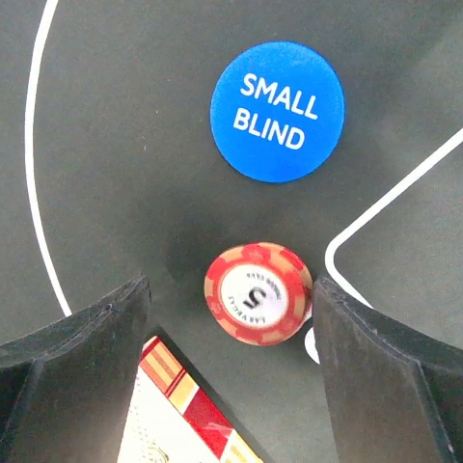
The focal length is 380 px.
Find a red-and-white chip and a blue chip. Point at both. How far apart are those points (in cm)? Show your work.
Red-and-white chip: pixel (258, 282), depth ≈ 14.3 cm
Blue chip: pixel (278, 95), depth ≈ 13.4 cm
Difference in the image plane ≈ 6.7 cm
Depth difference = 14.3 − 13.4 = 0.9 cm
Total distance = √(difference in the image plane² + depth difference²) = √(6.7² + 0.9²) = 6.8 cm
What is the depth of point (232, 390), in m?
0.18
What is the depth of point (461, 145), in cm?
12.5
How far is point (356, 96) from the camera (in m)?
0.13
